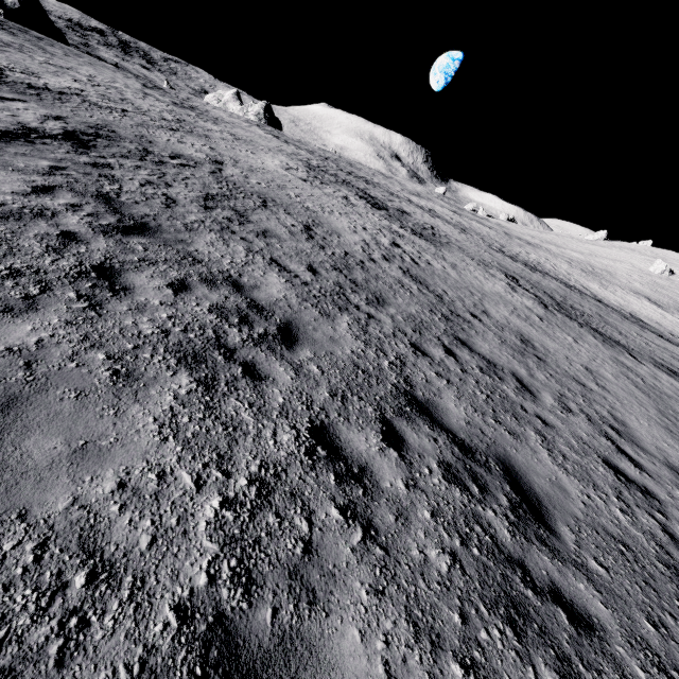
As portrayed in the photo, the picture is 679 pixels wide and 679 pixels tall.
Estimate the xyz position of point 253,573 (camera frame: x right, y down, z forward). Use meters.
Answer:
(-0.60, 1.63, 2.37)

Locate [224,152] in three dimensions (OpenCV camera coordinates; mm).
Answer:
(-7200, -11712, 21234)

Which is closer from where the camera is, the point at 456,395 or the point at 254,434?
the point at 254,434

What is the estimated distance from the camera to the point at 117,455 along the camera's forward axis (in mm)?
2713

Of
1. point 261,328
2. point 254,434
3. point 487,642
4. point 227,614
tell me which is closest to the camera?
point 227,614

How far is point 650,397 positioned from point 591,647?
11.6 meters

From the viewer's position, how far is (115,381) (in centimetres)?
336

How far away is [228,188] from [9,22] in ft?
176

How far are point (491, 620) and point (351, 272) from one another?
8.80 meters

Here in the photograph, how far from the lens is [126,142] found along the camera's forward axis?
1352 centimetres

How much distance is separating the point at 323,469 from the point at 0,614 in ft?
7.59

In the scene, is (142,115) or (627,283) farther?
(627,283)

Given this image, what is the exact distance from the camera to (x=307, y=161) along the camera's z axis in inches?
1544

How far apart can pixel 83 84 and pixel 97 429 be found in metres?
31.0

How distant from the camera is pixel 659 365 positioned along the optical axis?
1633cm

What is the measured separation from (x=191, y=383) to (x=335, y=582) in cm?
242

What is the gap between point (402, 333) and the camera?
25.5 ft

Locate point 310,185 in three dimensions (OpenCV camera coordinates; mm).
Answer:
(-2014, -10657, 23438)

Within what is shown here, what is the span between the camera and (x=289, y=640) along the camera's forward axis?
2.12m

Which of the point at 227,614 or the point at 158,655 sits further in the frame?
the point at 227,614

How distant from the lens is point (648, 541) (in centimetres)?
475

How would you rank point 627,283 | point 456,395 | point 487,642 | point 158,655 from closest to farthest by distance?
point 158,655
point 487,642
point 456,395
point 627,283

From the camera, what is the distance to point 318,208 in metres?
17.2
